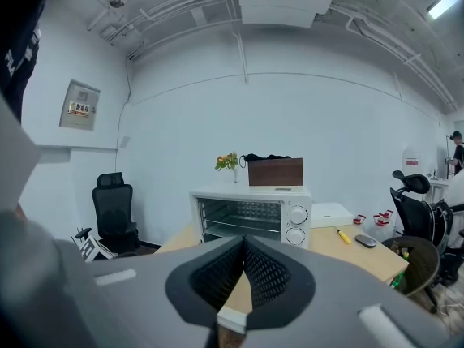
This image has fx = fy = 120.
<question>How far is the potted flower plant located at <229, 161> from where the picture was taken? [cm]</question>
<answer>58</answer>
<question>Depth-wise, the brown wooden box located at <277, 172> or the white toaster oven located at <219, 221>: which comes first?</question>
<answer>brown wooden box</answer>
